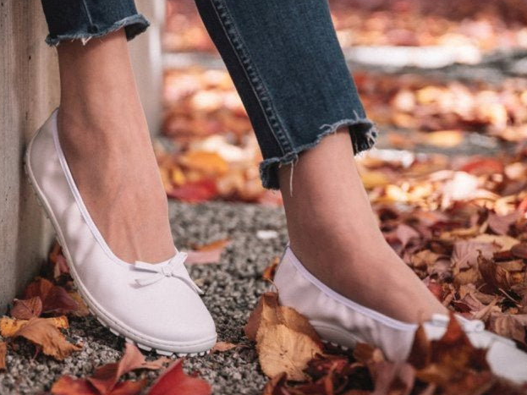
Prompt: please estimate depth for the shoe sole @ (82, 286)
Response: 1.068 m.

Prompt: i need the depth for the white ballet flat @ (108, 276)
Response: 1.052 m.

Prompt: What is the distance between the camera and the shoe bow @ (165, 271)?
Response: 1.055 m.

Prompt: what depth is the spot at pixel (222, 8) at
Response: 1.043 m.

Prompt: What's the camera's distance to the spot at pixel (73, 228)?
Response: 1.081 m.

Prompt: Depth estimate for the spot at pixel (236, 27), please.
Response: 1.038 m.

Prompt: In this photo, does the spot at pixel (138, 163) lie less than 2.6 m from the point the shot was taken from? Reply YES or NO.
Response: YES.

